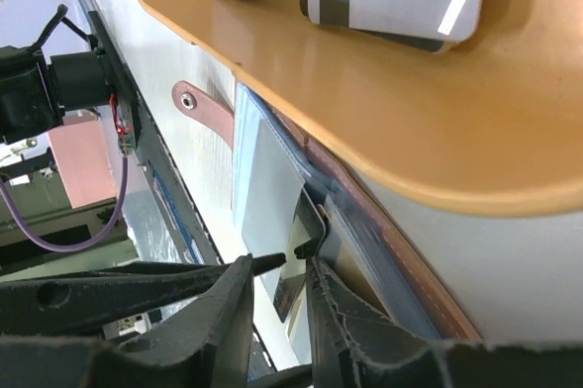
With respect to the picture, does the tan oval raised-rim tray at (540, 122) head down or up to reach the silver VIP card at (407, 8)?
up

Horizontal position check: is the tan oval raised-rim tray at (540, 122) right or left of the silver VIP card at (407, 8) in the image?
right

